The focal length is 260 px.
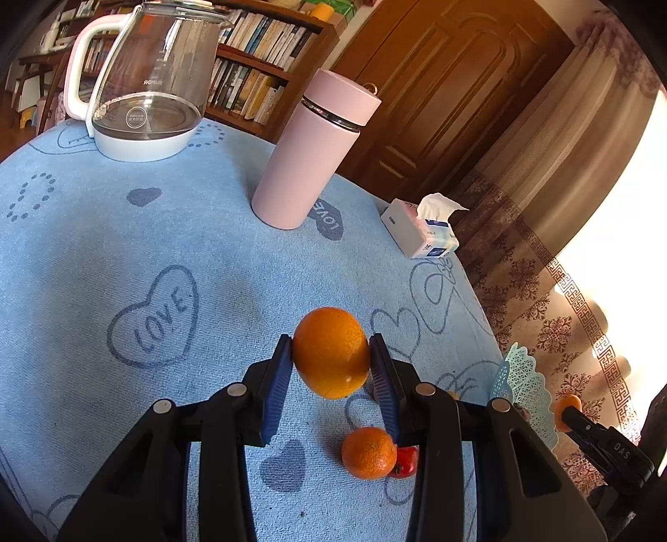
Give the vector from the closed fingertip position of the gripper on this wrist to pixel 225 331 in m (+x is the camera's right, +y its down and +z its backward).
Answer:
(-0.073, 0.004, -0.033)

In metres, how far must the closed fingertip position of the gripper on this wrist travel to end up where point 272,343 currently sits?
0.07

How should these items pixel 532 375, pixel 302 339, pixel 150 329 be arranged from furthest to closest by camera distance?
pixel 532 375
pixel 150 329
pixel 302 339

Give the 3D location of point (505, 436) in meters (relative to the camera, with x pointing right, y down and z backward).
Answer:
(0.048, 0.044, -0.047)

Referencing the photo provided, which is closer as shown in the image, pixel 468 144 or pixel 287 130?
pixel 287 130

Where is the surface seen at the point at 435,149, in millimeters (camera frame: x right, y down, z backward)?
(506, -611, -1062)

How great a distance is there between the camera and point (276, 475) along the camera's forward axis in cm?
11.8

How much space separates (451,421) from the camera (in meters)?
0.06

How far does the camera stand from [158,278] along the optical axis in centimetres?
15.3

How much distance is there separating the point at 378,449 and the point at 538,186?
3.248 ft

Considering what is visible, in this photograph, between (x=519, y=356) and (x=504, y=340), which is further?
(x=504, y=340)

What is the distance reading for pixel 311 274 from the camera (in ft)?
0.80

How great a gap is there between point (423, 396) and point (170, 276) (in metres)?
0.17

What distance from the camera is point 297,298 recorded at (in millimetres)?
216

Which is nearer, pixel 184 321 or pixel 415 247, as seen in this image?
pixel 184 321

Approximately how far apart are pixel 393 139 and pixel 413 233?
3.031 feet

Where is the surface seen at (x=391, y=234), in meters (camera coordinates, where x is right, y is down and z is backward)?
(0.096, -0.065, -0.400)

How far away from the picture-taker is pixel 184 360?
0.14 meters

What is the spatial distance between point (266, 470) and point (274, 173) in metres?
0.24

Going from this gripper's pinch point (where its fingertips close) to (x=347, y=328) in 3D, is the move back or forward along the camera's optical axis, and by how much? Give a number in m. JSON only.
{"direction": "back", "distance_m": 0.021}

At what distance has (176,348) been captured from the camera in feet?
0.45

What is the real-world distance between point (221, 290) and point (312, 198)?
0.432 feet

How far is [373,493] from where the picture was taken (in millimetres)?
134

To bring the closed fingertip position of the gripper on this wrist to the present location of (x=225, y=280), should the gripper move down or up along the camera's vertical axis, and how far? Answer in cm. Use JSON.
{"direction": "up", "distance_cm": 3.1}

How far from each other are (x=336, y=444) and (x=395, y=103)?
4.073 ft

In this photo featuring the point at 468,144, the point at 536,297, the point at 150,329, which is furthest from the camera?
the point at 468,144

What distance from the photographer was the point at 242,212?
0.805 ft
